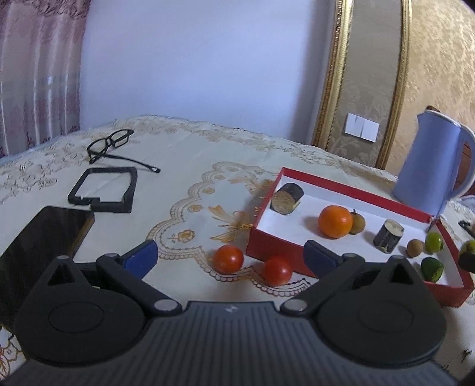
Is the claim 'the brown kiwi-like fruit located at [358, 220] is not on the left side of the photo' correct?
yes
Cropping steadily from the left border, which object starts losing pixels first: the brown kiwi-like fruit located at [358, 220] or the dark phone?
the dark phone
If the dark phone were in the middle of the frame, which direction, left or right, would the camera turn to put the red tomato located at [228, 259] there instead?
right
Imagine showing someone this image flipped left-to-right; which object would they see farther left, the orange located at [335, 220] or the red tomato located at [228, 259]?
the orange
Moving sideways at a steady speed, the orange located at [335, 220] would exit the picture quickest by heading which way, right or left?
right
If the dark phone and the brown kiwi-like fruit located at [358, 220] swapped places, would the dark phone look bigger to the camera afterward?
no
